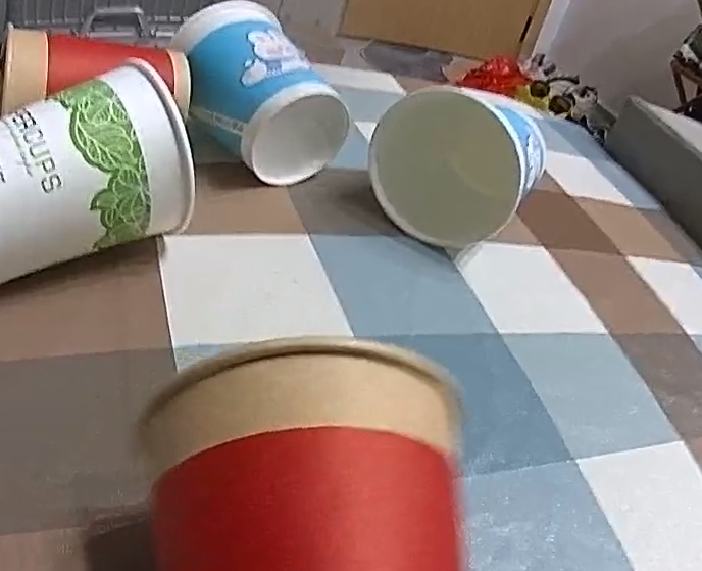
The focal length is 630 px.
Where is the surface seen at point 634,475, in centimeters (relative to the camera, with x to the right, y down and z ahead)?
(10.5, 6.5, 20.6)

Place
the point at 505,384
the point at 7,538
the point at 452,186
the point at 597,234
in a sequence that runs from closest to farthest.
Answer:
the point at 7,538 → the point at 505,384 → the point at 452,186 → the point at 597,234

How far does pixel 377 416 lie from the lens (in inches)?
3.97

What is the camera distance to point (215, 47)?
28.0 centimetres

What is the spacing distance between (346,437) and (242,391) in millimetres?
19

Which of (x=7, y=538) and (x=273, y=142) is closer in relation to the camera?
(x=7, y=538)

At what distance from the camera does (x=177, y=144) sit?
0.654 feet

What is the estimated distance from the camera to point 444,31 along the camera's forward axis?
84.16 inches

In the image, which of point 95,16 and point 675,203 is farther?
point 95,16

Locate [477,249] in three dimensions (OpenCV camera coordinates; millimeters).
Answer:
(59, -18, 296)

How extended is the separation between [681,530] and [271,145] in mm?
229

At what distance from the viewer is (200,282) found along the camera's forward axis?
22.7 centimetres

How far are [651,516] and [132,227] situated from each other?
8.16 inches

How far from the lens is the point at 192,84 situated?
0.28 metres

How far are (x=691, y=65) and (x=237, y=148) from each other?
1478 millimetres

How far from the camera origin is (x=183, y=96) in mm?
264

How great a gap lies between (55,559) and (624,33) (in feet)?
7.44

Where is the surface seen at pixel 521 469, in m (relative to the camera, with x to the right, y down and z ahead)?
(0.056, 0.058, 0.194)

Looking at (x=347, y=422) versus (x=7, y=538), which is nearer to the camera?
(x=347, y=422)

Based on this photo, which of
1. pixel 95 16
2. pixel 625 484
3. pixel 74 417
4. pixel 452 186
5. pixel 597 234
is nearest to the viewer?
pixel 74 417

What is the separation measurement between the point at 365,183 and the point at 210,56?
0.328 ft

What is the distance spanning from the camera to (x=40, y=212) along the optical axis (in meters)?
0.18

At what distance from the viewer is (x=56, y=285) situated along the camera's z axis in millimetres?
208
